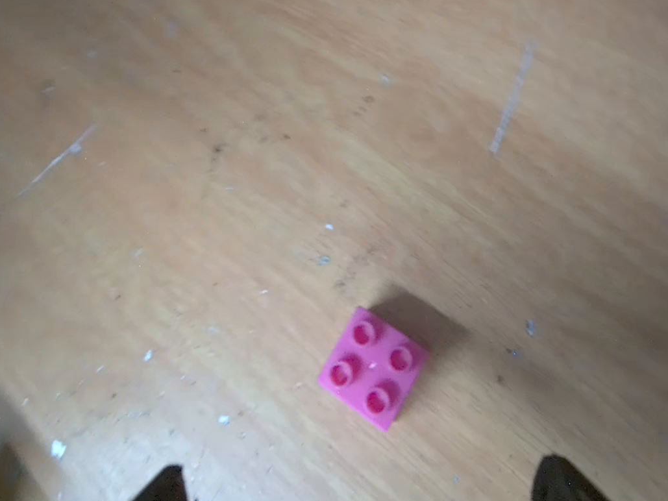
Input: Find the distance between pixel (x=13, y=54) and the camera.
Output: 26.6 centimeters.
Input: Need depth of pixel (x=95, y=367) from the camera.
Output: 21.1 centimeters.
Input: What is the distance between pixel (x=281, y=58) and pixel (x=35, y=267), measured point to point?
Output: 16.1 centimeters.
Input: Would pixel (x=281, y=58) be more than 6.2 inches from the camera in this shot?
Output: Yep.
